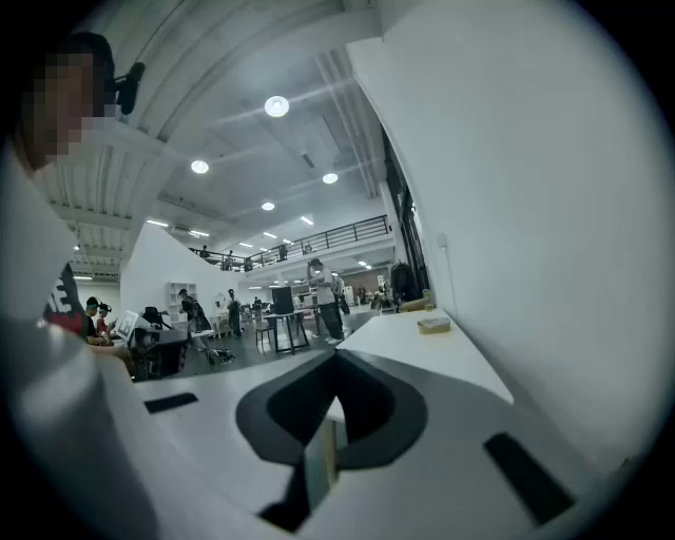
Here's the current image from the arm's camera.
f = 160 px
(1) Tell me if the surface at (255, 158) is beyond 2 m from the camera.
Solution: Yep
(2) Looking at this photo, what's the depth of the surface at (227, 326)? No need to be exact.
Solution: Around 4.3 m
(3) Which of the two, the surface at (276, 250) or the surface at (280, 146), is further from the camera?
Solution: The surface at (276, 250)
(4) how much further back is the surface at (210, 245) compared to the surface at (369, 159)
No need to be exact.
Solution: Around 3.1 m
